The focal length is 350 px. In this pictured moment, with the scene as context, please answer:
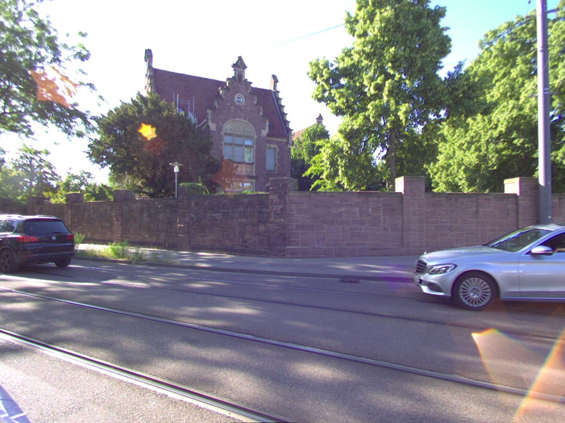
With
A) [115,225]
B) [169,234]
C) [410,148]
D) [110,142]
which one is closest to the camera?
[169,234]

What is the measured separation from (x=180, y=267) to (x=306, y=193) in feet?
15.9

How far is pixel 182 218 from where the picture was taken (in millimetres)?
14862

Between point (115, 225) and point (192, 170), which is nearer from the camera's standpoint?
point (115, 225)

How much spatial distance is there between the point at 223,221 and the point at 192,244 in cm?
194

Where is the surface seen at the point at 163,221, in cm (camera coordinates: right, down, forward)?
(-538, 45, 1569)

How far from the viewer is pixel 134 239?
54.9 feet

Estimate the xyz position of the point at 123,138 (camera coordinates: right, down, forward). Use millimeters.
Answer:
(-10182, -4574, 22132)

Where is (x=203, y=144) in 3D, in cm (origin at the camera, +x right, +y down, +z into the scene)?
(-515, -421, 2265)

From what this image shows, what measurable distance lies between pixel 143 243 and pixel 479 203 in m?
14.0

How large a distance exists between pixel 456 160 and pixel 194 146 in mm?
29106

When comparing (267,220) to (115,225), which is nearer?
(267,220)

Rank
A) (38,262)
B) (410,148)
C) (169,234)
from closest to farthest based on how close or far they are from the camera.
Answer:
(38,262)
(169,234)
(410,148)

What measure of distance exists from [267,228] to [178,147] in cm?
1127

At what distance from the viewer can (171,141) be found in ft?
71.0

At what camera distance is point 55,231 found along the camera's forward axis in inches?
384

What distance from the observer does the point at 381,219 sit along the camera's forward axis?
40.7ft

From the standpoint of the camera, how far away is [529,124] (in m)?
27.1

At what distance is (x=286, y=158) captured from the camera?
43.2 m

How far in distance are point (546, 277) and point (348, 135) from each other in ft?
43.3

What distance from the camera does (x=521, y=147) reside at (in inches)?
1194

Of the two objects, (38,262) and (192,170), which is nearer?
(38,262)

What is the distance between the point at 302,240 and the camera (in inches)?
480
